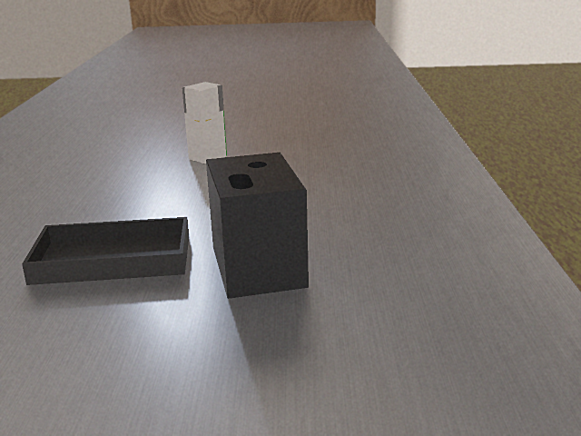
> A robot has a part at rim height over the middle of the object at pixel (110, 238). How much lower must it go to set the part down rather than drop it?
1.2 cm
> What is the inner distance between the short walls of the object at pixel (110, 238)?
9.1 cm
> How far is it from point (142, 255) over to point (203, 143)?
21.3 cm
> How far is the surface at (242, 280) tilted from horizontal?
90°
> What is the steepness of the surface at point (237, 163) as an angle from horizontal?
0°
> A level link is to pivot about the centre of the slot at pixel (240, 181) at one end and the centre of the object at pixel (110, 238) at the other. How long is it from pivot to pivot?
9.4 cm
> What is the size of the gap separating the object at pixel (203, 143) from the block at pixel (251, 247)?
17.5 cm
